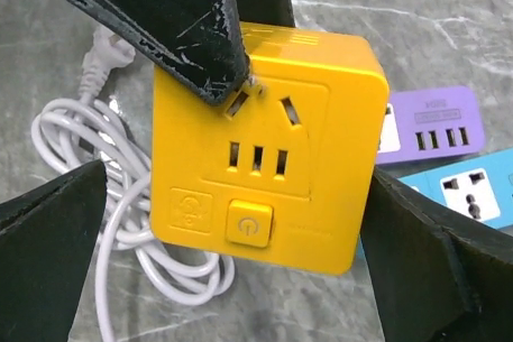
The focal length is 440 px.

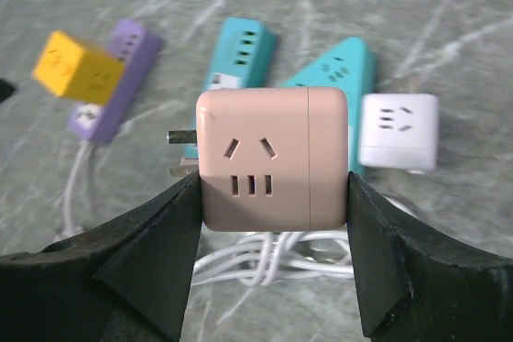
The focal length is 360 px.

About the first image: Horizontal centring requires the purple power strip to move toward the left.
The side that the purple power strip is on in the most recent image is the left.
